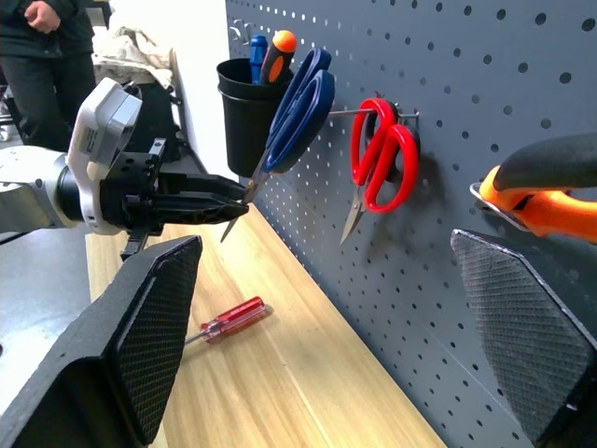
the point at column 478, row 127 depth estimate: 9.1 inches
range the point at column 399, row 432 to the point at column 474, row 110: 11.0 inches
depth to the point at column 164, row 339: 2.9 inches
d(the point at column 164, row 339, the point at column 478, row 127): 8.9 inches
